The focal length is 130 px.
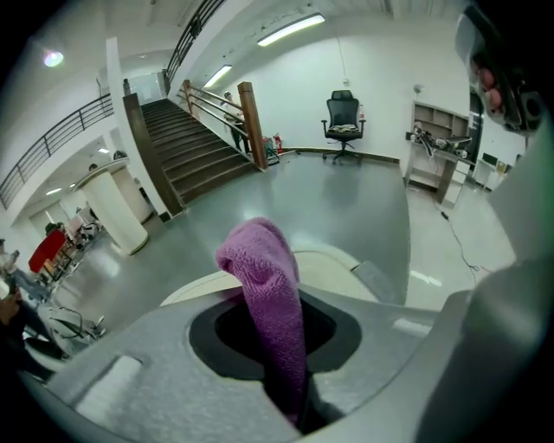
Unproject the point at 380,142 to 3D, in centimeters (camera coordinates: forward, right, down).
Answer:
(156.3, 165.4, -121.9)

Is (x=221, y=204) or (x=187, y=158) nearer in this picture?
(x=221, y=204)

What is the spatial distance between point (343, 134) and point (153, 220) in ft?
8.759

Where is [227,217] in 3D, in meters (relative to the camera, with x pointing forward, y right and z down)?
(1.010, -0.387, -0.014)

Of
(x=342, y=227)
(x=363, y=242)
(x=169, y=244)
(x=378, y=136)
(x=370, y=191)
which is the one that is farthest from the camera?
(x=378, y=136)

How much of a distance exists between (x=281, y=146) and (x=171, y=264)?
303.7cm

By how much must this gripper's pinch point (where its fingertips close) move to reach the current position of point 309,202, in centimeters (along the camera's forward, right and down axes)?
(89.2, 25.7, -18.3)

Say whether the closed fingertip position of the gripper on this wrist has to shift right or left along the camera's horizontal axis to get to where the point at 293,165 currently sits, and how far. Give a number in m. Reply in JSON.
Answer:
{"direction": "right", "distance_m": 0.255}

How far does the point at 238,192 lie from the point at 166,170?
117.8 cm

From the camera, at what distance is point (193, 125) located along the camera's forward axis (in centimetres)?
215.6

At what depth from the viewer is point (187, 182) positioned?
149.8cm

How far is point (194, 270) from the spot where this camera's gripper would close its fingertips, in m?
0.729

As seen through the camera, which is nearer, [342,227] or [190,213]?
[342,227]

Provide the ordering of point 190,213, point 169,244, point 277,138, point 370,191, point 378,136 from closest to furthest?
point 169,244
point 370,191
point 190,213
point 378,136
point 277,138

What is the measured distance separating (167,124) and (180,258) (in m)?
3.183

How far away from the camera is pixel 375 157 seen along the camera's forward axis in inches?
68.55

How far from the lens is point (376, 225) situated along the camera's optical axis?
2.311ft

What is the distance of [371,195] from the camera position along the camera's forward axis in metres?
0.960

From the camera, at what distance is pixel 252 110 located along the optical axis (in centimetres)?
150.2

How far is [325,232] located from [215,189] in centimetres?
147.8

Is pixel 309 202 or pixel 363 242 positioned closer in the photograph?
pixel 363 242

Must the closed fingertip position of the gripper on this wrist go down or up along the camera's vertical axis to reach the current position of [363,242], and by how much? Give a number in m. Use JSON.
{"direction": "down", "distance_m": 0.074}

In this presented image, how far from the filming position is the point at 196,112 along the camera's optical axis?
2.285m

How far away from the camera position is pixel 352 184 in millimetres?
1158

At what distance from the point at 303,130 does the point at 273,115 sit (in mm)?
840

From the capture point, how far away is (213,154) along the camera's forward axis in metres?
1.897

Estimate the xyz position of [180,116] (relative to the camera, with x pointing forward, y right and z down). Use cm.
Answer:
(223.2, -228.1, -247.6)
